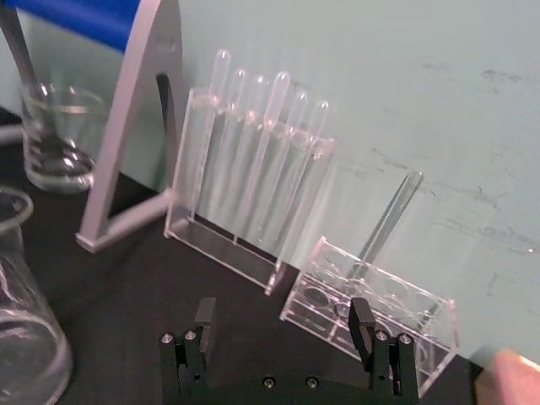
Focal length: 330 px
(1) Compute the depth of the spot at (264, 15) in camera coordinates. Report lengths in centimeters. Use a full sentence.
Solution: In camera coordinates, the spot at (264, 15) has a depth of 35.3 centimeters.
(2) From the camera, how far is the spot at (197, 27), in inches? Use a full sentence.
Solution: The spot at (197, 27) lies at roughly 15.4 inches from the camera.
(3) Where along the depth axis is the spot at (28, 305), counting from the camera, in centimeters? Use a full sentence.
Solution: Measured from the camera, the spot at (28, 305) is 20.6 centimeters away.
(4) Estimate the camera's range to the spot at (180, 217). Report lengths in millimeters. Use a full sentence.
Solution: The distance from the camera to the spot at (180, 217) is 430 millimeters.
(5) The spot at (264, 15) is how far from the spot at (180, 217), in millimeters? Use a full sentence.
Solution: The distance separating the spot at (180, 217) and the spot at (264, 15) is roughly 256 millimeters.
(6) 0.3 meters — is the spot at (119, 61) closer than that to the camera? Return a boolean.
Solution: false
